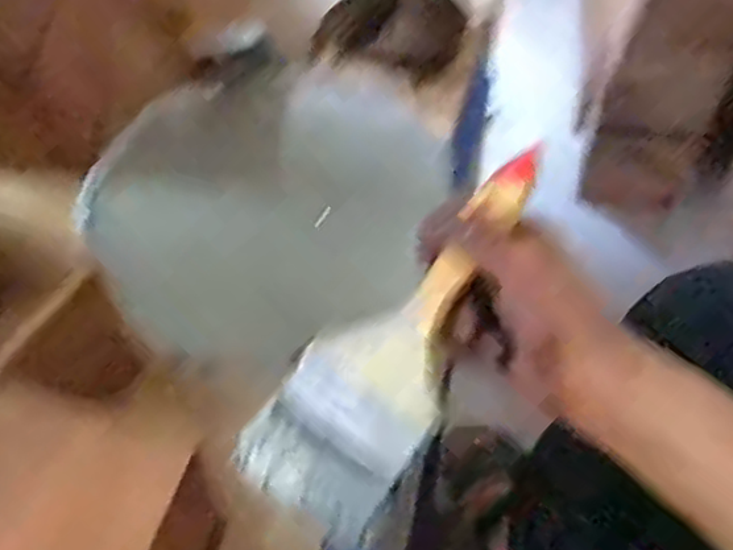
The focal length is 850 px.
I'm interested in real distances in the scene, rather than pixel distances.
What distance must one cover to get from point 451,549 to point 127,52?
0.566 meters

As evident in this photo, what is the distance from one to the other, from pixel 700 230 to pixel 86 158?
659mm

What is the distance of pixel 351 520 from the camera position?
1.186ft

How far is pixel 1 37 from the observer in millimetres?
801

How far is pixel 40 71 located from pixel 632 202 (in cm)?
65.4

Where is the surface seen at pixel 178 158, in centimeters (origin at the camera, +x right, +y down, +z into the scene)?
(-17.8, -10.9, 83.0)

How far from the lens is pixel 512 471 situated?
486mm

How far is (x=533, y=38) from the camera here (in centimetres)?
148.7

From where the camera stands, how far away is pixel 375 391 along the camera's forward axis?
1.241ft

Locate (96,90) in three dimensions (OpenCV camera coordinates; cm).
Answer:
(-25.4, -17.2, 83.0)

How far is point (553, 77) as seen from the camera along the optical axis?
1506 millimetres

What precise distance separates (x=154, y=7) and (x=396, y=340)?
0.546m

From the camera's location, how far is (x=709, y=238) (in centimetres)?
94.3

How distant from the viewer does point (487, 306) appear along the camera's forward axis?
0.399m

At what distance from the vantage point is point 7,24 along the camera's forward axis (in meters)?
0.796

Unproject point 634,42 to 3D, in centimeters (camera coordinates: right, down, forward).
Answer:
(29.3, -25.1, 93.2)
